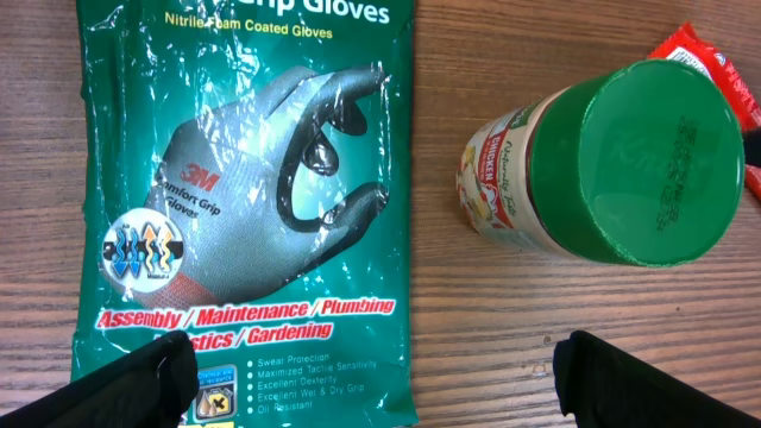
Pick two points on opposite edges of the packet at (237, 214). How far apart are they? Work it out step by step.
True size ≈ 12.9 cm
Opposite edges: (85, 214), (408, 214)
Apparent size = 408 − 85 = 323 px
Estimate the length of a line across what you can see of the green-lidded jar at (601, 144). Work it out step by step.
True size ≈ 5.8 cm
Opposite edges: (601, 77), (601, 260)
Apparent size = 260 − 77 = 183 px
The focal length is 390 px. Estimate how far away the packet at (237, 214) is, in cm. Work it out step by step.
Depth = focal length × true size / apparent size = 390 × 12.9 / 323 = 15.6 cm
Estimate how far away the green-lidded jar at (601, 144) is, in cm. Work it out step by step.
Depth = focal length × true size / apparent size = 390 × 5.8 / 183 = 12.4 cm
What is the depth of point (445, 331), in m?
0.193
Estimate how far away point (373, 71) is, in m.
0.167
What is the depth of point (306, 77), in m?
0.160
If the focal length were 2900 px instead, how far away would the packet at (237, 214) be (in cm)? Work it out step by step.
Depth = focal length × true size / apparent size = 2900 × 12.9 / 323 = 115.8 cm
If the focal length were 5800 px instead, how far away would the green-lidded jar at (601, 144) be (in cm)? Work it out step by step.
Depth = focal length × true size / apparent size = 5800 × 5.8 / 183 = 183.8 cm
